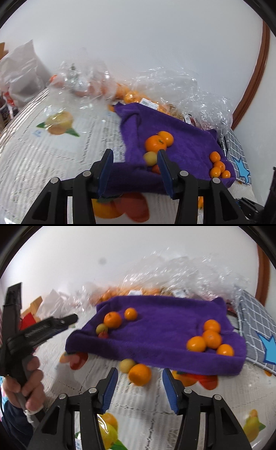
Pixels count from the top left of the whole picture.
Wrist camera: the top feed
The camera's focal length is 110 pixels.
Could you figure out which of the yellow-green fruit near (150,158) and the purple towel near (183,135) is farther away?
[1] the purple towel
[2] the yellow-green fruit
[1]
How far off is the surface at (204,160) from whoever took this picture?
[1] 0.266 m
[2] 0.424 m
[1]
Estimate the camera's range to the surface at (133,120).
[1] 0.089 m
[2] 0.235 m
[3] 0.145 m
[2]
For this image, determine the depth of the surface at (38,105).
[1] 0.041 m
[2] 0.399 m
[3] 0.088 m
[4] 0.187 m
[4]
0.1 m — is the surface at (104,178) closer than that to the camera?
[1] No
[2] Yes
[2]
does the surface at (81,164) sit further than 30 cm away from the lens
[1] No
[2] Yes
[1]
